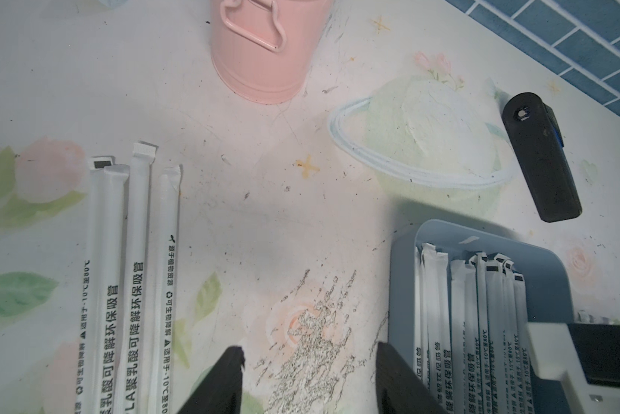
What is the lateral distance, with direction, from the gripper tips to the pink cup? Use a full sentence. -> In the left-right direction, the pink cup is displaced from the claw by 0.022 m to the left.
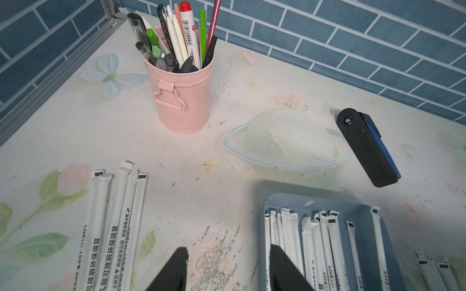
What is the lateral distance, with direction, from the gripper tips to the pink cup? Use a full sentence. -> In the left-right direction, the pink cup is displaced from the claw by 0.059 m to the left.
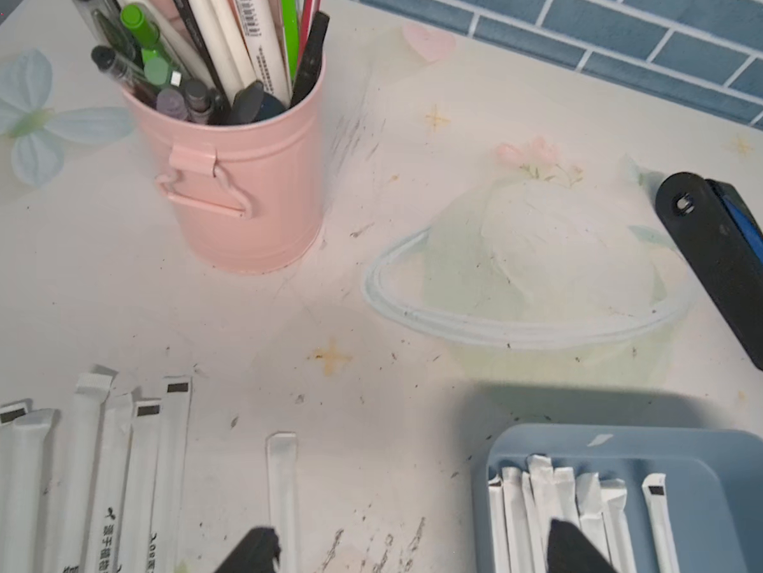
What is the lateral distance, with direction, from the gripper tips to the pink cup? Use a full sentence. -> In the left-right direction, the pink cup is displaced from the claw by 0.081 m to the left.
